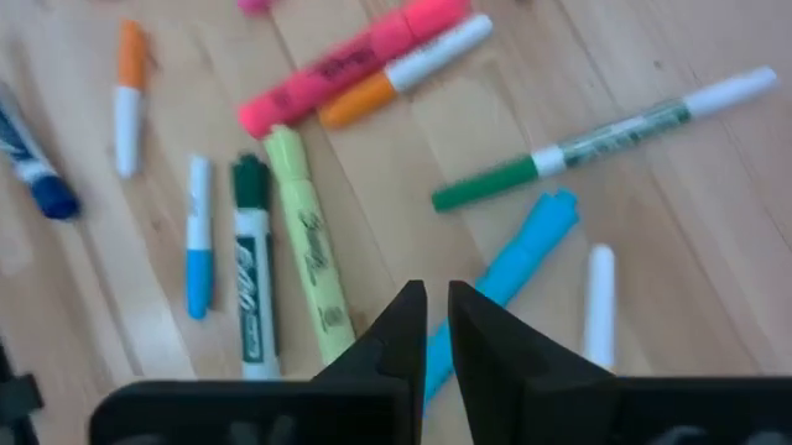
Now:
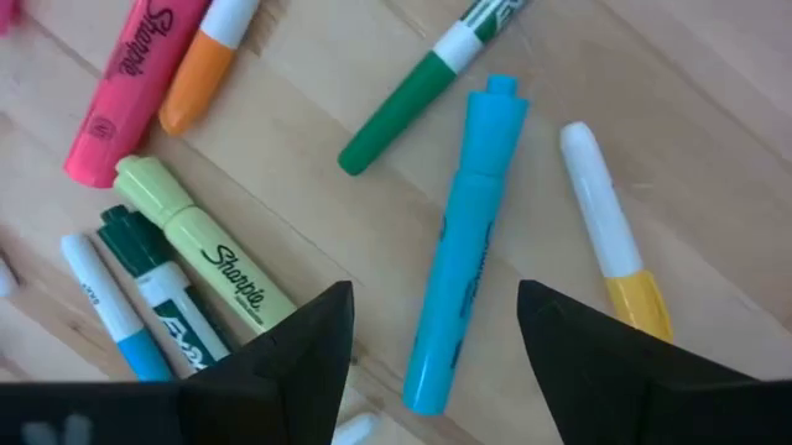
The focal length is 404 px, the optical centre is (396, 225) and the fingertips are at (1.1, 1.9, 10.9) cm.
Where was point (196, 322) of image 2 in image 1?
[261, 261]
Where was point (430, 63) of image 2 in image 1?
[524, 162]
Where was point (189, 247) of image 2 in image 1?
[292, 206]
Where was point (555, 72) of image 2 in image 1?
[604, 206]
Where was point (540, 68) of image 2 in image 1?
[595, 199]
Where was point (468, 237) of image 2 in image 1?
[499, 290]
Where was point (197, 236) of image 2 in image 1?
[302, 201]
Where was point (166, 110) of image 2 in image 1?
[329, 109]
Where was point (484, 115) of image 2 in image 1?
[547, 212]
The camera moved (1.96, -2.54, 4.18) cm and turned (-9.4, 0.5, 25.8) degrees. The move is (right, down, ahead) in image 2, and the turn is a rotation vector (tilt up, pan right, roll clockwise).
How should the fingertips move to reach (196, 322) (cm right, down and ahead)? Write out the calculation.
In image 1: (261, 261)
Lens distortion: small
Corrected for the turn = (261, 261) rotated by (9.4, -0.5, -25.8) degrees = (273, 252)
Shift in x = 273 - 196 = 77 px
Pixels from centre = 273 - 396 = -123 px
Depth = (focal length * move right - pixels from centre * move ahead) / shift = (404 * 1.96 - (-123) * 4.18) / 77 = (791.84 - (-514.14)) / 77 = 1305.98 / 77 = 17.0 cm
Right of the camera = (x - centre x) * depth / focal length = (196 - 396) * 17.0 / 404 = -8.4 cm
Down from the camera = (y - centre y) * depth / focal length = (322 - 225) * 17.0 / 404 = 4.1 cm
Offset = (right, down, depth) - fingertips = (-8.4, 4.1, 17.0) - (1.1, 1.9, 10.9) = (-9.5, 2.2, 6.1) cm
Would closing now pinch that exact spot? no
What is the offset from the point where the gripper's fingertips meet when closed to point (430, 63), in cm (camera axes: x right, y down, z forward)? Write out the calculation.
In image 1: (524, 162)
Lens distortion: small
Corrected for the turn = (524, 162) rotated by (9.4, -0.5, -25.8) degrees = (469, 42)
Shift in x = 469 - 430 = 39 px
Pixels from centre = 469 - 396 = 73 px
Depth = (focal length * move right - pixels from centre * move ahead) / shift = (404 * 1.96 - 73 * 4.18) / 39 = (791.84 - 305.14) / 39 = 486.7 / 39 = 12.5 cm
Right of the camera = (x - centre x) * depth / focal length = (430 - 396) * 12.5 / 404 = 1.1 cm
Down from the camera = (y - centre y) * depth / focal length = (63 - 225) * 12.5 / 404 = -5.0 cm
Offset = (right, down, depth) - fingertips = (1.1, -5.0, 12.5) - (1.1, 1.9, 10.9) = (0.0, -6.9, 1.6) cm
Would closing now pinch that exact spot? no
